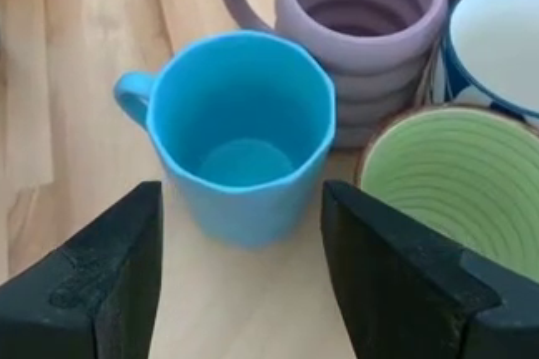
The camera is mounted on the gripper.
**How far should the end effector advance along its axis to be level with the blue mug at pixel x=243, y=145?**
0.208 meters

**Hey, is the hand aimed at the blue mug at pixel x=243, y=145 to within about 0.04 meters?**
no

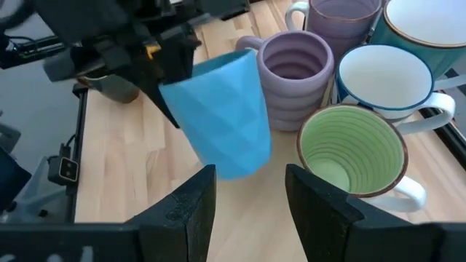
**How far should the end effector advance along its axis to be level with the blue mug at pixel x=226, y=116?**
0.088 meters

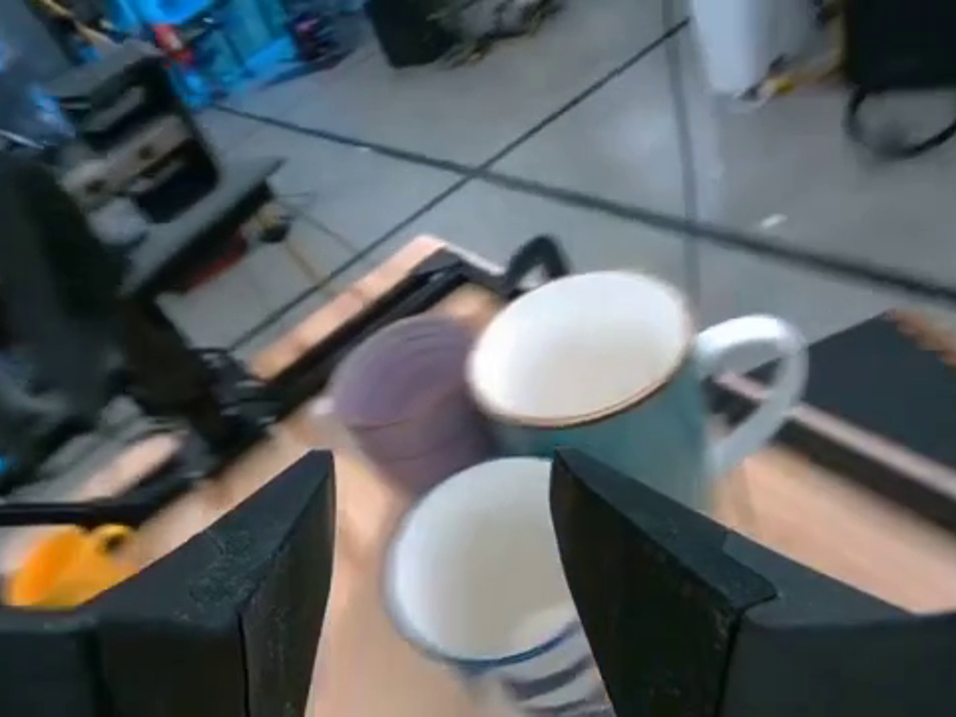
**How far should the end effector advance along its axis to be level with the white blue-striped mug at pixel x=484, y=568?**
0.099 meters

